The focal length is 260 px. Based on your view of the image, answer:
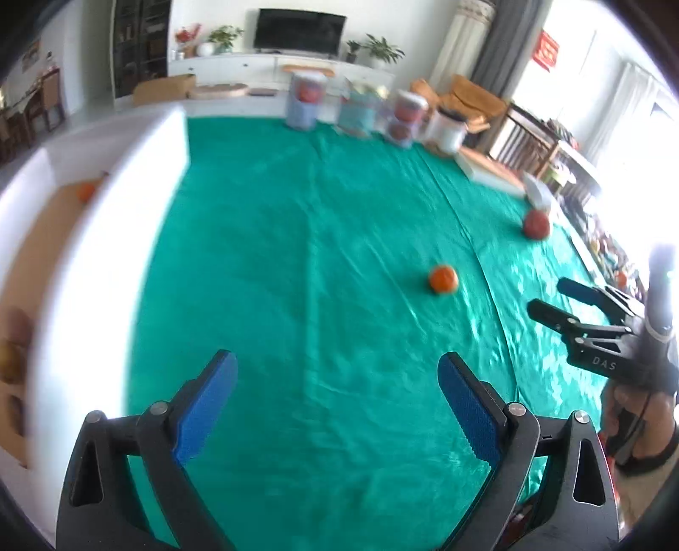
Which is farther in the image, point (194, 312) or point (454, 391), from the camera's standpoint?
point (194, 312)

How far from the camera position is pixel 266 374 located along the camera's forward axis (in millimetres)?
195

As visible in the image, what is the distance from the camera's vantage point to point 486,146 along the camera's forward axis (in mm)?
1984

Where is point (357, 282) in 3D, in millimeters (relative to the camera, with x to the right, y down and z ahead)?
(22, 1, 267)

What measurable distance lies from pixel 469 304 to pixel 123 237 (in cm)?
37.4

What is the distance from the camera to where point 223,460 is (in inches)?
5.75

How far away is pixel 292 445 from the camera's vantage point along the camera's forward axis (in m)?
0.166

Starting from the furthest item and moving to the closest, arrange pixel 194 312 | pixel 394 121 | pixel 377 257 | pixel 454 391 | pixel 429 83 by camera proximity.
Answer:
1. pixel 429 83
2. pixel 394 121
3. pixel 377 257
4. pixel 194 312
5. pixel 454 391

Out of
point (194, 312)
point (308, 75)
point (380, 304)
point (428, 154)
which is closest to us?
point (194, 312)

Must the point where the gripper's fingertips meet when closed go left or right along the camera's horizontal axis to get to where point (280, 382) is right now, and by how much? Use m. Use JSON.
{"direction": "left", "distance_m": 0.044}

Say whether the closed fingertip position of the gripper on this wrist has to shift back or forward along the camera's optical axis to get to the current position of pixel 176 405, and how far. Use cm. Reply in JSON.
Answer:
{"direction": "back", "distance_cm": 6.3}

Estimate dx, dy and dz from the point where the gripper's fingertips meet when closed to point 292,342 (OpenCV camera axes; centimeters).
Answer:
(-3.7, 1.7, 8.5)

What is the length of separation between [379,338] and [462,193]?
37.0 cm

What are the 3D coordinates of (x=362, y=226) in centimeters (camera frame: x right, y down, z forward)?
(3.2, -6.8, 31.8)

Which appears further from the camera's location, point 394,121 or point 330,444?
point 394,121

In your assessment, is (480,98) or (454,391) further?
(480,98)

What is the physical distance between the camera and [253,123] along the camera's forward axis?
44.2cm

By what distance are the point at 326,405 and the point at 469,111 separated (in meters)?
2.241

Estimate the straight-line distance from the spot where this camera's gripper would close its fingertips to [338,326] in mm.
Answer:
103

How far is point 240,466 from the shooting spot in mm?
147

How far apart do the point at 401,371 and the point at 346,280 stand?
10.5 cm

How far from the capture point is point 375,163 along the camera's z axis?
0.425 metres

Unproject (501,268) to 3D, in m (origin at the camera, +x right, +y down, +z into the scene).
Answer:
(0.251, -0.018, 0.341)

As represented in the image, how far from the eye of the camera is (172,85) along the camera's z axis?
1.495 meters

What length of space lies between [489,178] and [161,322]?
65.3 cm

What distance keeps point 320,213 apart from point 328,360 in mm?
183

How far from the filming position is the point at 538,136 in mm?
1480
